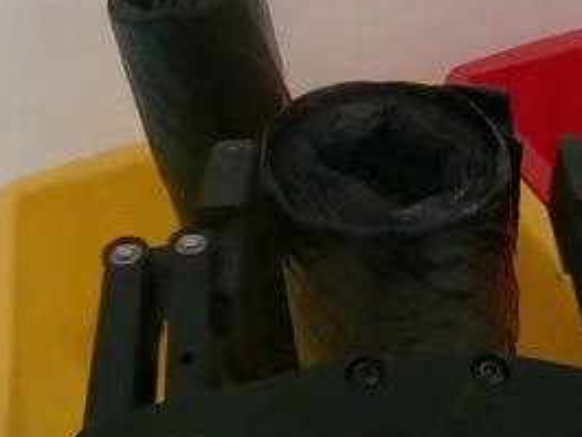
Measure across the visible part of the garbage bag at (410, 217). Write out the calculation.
Actual size ≈ 4.5 cm
Edge pixels: (277, 228), (518, 209)
Apparent size = √((518 - 277)² + (228 - 209)²) = 242 px
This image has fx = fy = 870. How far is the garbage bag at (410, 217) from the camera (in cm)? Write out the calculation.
Depth = focal length × actual size / apparent size = 870 × 4.5 / 242 = 16.2 cm
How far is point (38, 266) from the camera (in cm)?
32.7
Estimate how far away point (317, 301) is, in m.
0.163
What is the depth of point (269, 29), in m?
0.248
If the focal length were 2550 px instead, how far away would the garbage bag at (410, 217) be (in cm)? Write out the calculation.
Depth = focal length × actual size / apparent size = 2550 × 4.5 / 242 = 47.4 cm
